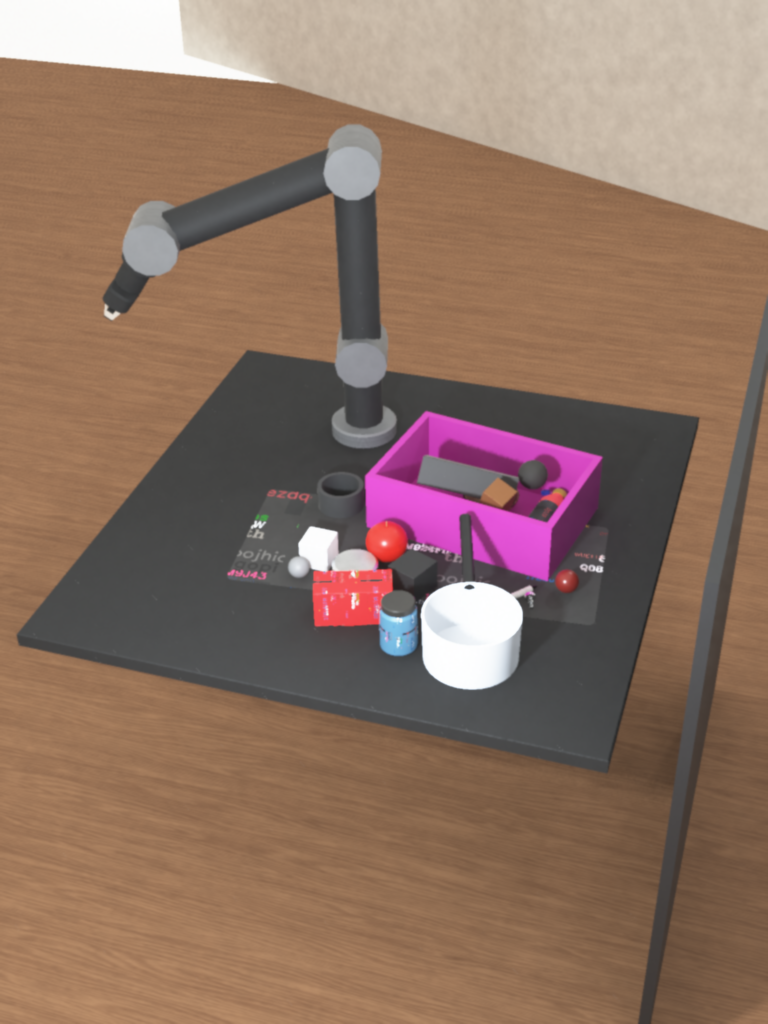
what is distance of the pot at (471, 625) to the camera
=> 2.48 metres from the camera.
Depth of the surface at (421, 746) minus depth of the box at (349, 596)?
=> The surface at (421, 746) is farther by 0.86 metres.
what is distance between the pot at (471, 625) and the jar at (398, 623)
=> Looks like 0.17 metres.
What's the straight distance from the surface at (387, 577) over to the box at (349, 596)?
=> They're about 0.08 metres apart.
